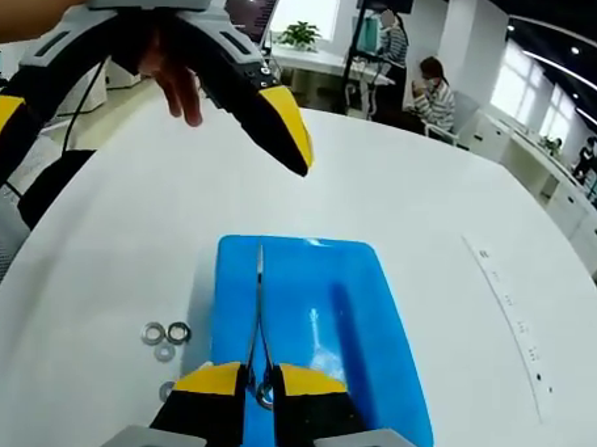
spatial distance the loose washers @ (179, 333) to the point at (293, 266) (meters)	0.105
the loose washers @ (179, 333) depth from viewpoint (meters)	0.181
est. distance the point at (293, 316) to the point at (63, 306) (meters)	0.199
